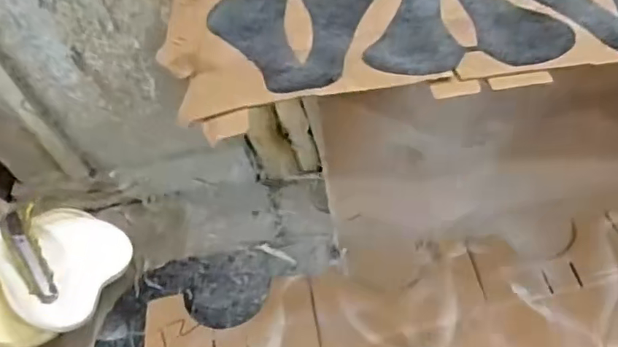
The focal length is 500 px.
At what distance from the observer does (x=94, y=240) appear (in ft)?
2.441

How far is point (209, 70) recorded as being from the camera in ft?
1.769

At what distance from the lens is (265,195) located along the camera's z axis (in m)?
0.867

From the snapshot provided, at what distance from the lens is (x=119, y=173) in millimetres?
870

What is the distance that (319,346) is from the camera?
68.2 cm

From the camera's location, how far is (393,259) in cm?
75.7

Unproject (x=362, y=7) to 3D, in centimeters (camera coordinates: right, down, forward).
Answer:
(6.1, -17.7, 55.2)

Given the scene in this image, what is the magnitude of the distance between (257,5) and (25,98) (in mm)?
383

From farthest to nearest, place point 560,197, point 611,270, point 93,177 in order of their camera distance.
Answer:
1. point 93,177
2. point 560,197
3. point 611,270

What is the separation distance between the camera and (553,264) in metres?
0.700

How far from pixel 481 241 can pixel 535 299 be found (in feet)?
0.393

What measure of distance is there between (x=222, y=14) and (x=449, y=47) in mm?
280

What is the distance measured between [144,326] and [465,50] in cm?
58.2

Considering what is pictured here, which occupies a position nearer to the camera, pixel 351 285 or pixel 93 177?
pixel 351 285

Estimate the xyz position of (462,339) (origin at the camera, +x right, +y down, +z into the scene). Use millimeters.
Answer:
(212, 230, 652)

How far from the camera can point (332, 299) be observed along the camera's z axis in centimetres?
72.4

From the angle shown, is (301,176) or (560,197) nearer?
(560,197)

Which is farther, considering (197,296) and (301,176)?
(301,176)

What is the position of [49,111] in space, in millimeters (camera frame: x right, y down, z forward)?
(-366, -85, 807)

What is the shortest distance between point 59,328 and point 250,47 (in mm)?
460

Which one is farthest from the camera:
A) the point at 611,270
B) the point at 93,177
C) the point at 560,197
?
the point at 93,177

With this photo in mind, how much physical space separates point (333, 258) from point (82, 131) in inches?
16.65

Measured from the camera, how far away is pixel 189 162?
33.93 inches
